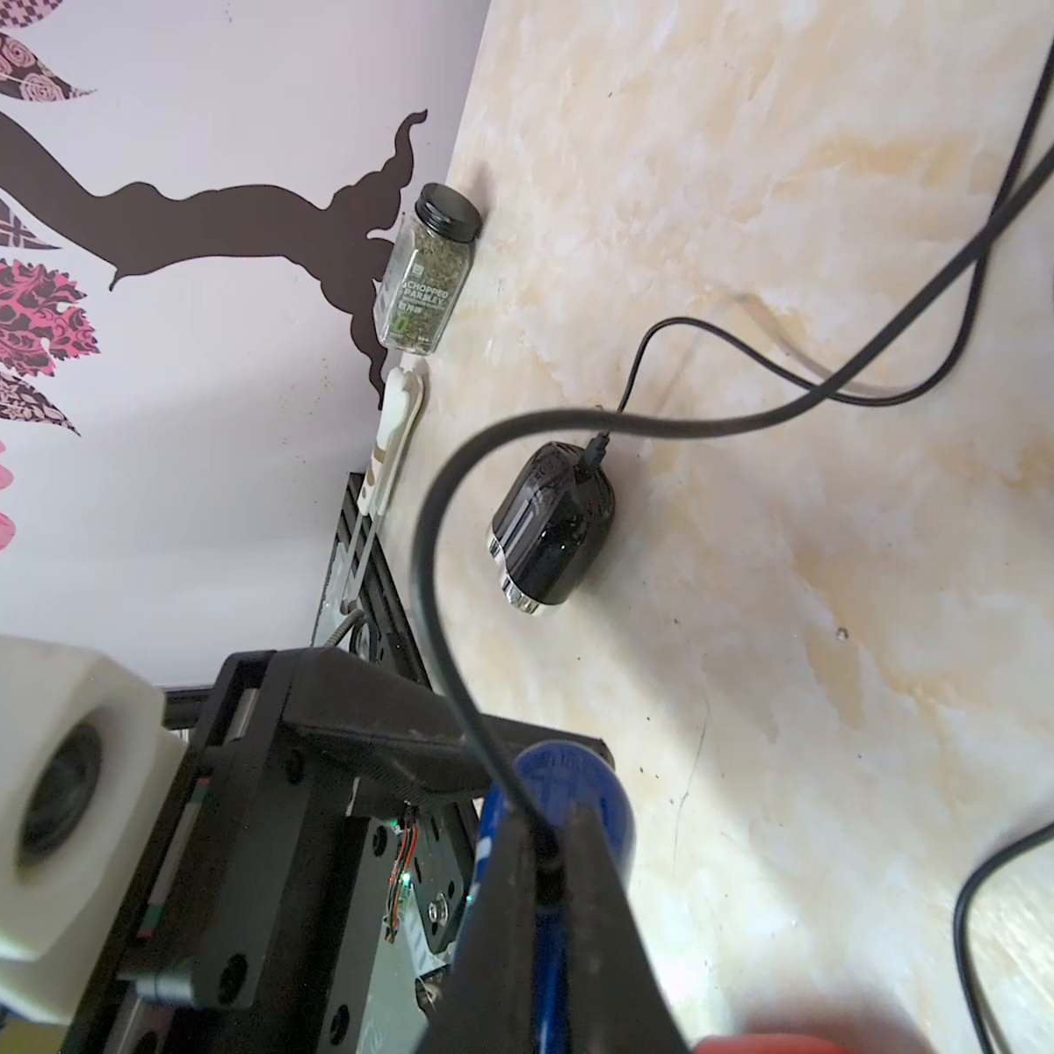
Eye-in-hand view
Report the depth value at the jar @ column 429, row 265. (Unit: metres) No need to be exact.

around 0.40 meters

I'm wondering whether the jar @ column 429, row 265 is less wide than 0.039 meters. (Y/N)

N

